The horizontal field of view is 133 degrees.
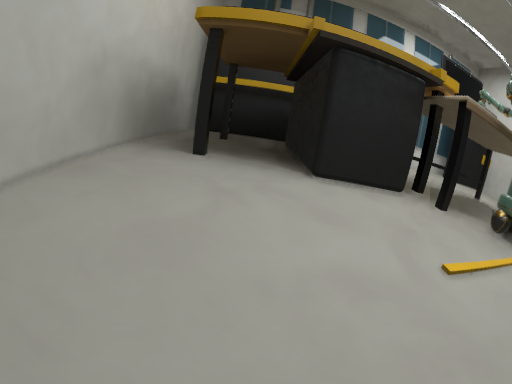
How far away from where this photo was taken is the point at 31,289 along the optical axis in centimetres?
21.3

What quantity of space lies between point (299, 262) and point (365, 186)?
40.31 inches

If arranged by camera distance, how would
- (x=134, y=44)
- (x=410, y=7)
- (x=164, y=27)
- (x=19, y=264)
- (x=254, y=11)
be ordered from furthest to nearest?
1. (x=410, y=7)
2. (x=164, y=27)
3. (x=134, y=44)
4. (x=254, y=11)
5. (x=19, y=264)

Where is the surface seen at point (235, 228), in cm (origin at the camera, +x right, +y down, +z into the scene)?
(-5.4, 9.6, 57.3)

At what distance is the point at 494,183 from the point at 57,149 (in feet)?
22.086

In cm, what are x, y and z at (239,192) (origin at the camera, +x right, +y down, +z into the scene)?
(-6.2, 0.2, 83.6)

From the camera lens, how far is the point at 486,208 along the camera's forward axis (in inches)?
59.44

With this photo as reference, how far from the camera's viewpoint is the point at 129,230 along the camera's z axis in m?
0.468

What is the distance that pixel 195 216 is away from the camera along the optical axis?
1.967 feet

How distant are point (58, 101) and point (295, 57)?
1.661 m

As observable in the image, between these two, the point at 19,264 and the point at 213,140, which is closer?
the point at 19,264

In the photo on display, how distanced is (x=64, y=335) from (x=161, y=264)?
233 mm

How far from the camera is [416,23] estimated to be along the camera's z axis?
2803mm

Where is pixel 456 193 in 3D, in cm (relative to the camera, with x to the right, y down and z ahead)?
(245.5, 1.8, 192.4)

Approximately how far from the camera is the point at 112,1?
77.9cm

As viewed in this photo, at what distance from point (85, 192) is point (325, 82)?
129.3 cm

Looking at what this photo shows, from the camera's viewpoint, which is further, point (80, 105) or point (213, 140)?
point (213, 140)

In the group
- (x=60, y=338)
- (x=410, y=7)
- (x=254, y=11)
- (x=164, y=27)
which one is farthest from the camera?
(x=410, y=7)

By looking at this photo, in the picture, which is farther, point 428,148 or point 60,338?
point 428,148

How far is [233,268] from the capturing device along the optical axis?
41.9cm

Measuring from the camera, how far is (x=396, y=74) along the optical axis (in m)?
1.019

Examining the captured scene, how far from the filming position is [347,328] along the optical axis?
29.6 cm

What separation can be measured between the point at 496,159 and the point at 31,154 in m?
6.870
